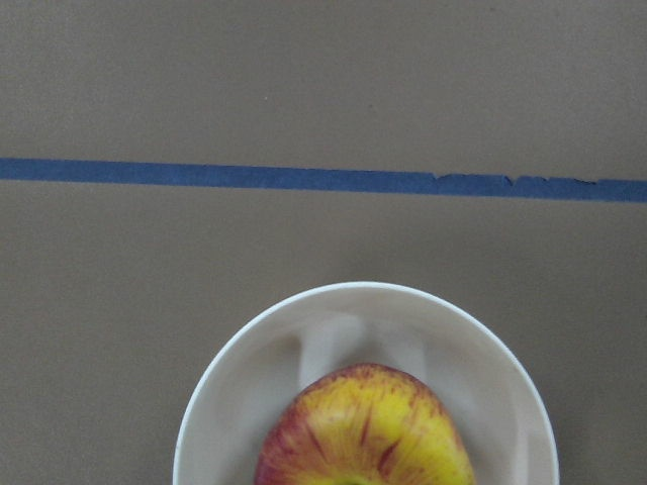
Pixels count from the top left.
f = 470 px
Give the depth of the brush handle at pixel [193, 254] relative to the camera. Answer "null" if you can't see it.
null

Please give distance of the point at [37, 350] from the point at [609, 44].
About 10.9 in

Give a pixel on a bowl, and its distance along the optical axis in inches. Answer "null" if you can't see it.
[242, 344], 6.3 in

